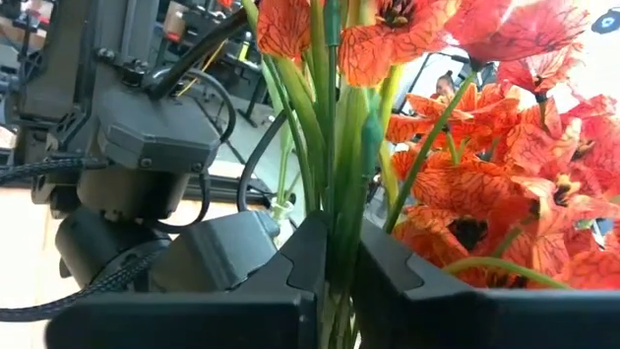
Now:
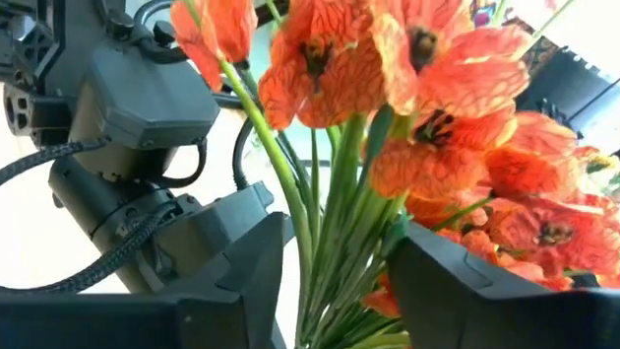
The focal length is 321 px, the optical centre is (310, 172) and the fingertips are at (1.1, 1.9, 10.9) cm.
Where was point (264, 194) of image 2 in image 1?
[267, 221]
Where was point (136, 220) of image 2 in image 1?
[134, 260]
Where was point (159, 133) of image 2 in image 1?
[158, 151]
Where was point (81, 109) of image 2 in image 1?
[89, 141]
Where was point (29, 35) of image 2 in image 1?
[63, 117]
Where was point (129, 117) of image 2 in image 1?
[128, 133]
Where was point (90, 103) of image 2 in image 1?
[96, 132]
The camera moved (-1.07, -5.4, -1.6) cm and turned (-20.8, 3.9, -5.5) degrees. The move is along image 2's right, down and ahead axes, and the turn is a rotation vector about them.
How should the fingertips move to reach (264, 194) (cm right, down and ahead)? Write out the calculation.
In image 1: (267, 221)
Lens distortion: small
Without the rotation = (267, 221) rotated by (20.8, -3.9, 5.5) degrees = (245, 97)
Shift in y = 97 − 194 = -97 px
Pixels from centre = 97 − 172 = -75 px
Depth = (focal length × move down − pixels from centre × move ahead) ÷ shift = (321 × (-5.4) − (-75) × (-1.6)) ÷ (-97) = (-1733.4 − 120) ÷ (-97) = -1853.4 ÷ (-97) = 19.1 cm
Right of the camera = (x − centre x) × depth ÷ focal length = (264 − 310) × 19.1 ÷ 321 = -2.7 cm
Down from the camera = (y − centre y) × depth ÷ focal length = (194 − 172) × 19.1 ÷ 321 = 1.3 cm
From the fingertips = (right, down, depth) − fingertips = (-2.7, 1.3, 19.1) − (1.1, 1.9, 10.9) = (-3.8, -0.6, 8.2) cm
Between the fingers? no
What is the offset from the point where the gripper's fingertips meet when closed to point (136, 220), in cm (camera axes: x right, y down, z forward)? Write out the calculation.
In image 1: (134, 260)
Lens distortion: small
Without the rotation = (134, 260) rotated by (20.8, -3.9, 5.5) degrees = (107, 124)
Shift in y = 124 − 220 = -96 px
Pixels from centre = 124 − 172 = -48 px
Depth = (focal length × move down − pixels from centre × move ahead) ÷ shift = (321 × (-5.4) − (-48) × (-1.6)) ÷ (-96) = (-1733.4 − 76.8) ÷ (-96) = -1810.2 ÷ (-96) = 18.9 cm
Right of the camera ≈ -10.4 cm
Down from the camera ≈ 2.8 cm
From the fingertips = (right, down, depth) − fingertips = (-10.4, 2.8, 18.9) − (1.1, 1.9, 10.9) = (-11.5, 0.9, 8.0) cm
Between the fingers? no
